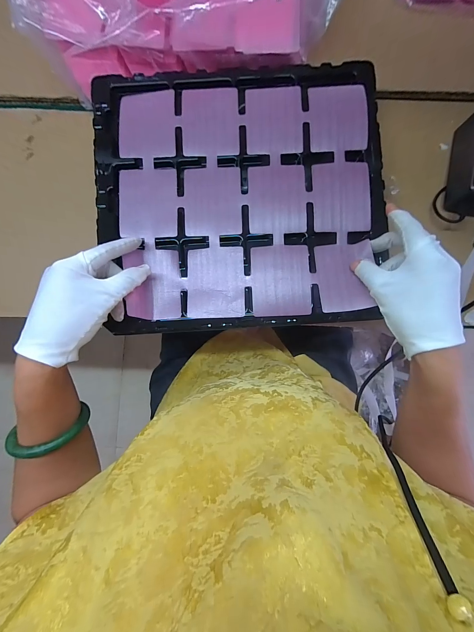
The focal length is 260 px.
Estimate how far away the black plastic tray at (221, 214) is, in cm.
33.4
